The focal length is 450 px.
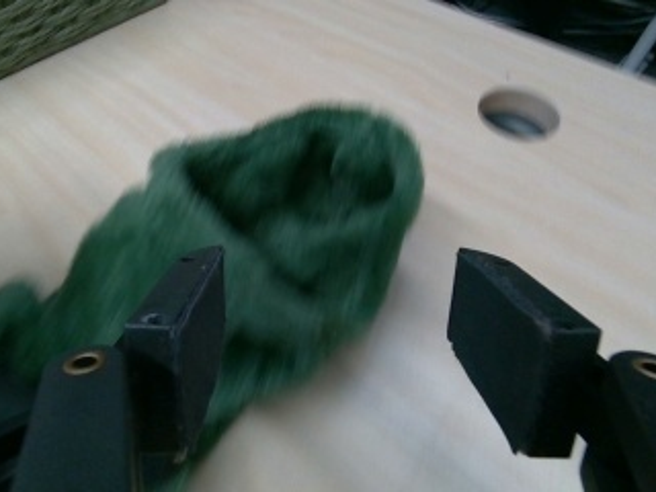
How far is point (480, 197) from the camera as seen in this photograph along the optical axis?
0.823 ft

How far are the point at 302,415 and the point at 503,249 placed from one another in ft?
0.42

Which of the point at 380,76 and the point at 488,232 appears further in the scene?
the point at 380,76

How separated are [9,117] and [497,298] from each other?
0.33m

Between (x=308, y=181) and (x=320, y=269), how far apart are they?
0.05 m

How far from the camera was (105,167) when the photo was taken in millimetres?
257

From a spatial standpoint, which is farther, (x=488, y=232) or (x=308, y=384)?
(x=488, y=232)

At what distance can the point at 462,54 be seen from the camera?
1.079 feet

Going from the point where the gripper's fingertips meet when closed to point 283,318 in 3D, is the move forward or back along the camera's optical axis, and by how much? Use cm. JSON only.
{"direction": "forward", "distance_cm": 4.9}

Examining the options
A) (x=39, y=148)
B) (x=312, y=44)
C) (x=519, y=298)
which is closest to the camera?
(x=519, y=298)

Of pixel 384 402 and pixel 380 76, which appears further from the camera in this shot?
pixel 380 76

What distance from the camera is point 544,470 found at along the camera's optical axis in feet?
0.57

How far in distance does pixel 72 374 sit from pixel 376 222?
130 mm

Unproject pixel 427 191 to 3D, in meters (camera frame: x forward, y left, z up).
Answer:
(0.252, -0.055, 0.030)

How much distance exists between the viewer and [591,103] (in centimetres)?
29.9

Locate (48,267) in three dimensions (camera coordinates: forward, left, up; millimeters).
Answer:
(217, 143, -11)

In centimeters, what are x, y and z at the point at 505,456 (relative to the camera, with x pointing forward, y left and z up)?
(17.7, -6.8, -8.1)

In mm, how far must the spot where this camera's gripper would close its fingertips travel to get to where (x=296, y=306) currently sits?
55

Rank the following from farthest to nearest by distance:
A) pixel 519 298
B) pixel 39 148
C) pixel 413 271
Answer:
pixel 39 148 → pixel 413 271 → pixel 519 298

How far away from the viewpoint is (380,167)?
0.618ft

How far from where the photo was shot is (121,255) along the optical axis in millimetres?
165

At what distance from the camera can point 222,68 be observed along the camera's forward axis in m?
0.31

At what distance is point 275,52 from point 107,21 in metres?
0.14

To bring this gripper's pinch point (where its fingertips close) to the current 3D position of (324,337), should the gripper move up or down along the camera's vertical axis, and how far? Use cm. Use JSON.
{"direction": "down", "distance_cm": 2.9}

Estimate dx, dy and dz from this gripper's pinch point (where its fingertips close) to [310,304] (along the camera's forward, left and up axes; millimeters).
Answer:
(57, 7, -16)

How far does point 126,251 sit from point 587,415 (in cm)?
15.2

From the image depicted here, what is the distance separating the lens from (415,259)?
0.23 m
